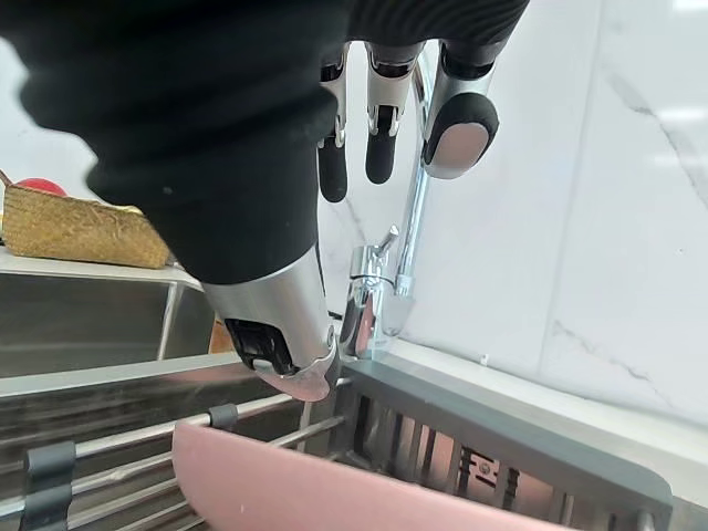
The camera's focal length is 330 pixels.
The range offset of the point at [31, 210] beyond the point at [554, 178] is 4 inches.
The camera is separated from the point at [436, 318] by 16 inches.
The distance from the camera to the point at [622, 186] minus the distance to the point at [384, 113] comes out to 7 inches.
Looking through the camera, the point at [299, 467] is about 4 inches away.
A string stretched from the point at [31, 210] to the point at [384, 113] would measure 22 inches.
Relative to the camera, the point at [561, 291] sits at a depth of 13 inches.
As the crow flies, the point at [436, 318] to the point at [299, 467] is 13 inches.
A string stretched from the point at [561, 291] to the point at [622, 186] would measure 5 inches.
